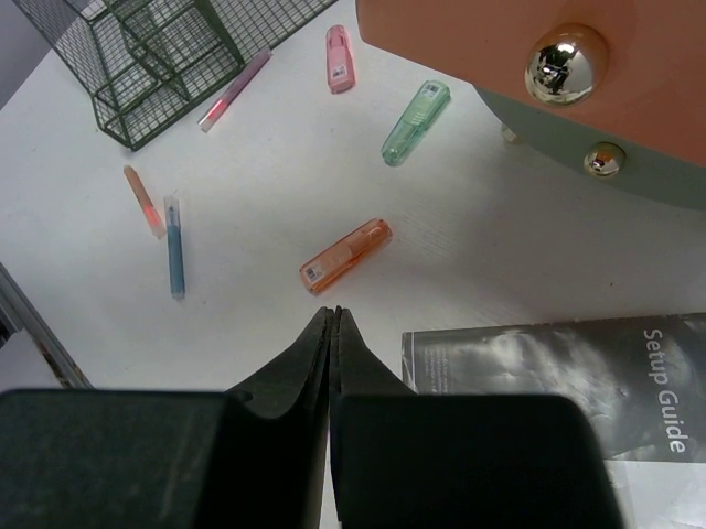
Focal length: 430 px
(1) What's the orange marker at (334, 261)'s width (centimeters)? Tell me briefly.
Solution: The width of the orange marker at (334, 261) is 2.4 cm.
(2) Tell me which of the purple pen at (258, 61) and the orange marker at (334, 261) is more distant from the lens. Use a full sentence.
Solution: Of the purple pen at (258, 61) and the orange marker at (334, 261), the one farther from the camera is the purple pen.
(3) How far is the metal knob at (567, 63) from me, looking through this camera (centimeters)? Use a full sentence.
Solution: In camera coordinates, the metal knob at (567, 63) has a depth of 12.3 cm.
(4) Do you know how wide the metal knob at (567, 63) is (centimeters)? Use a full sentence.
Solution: The real-world width of the metal knob at (567, 63) is close to 2.1 cm.
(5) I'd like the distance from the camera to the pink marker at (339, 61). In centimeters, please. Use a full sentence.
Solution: In camera coordinates, the pink marker at (339, 61) has a depth of 43.6 cm.
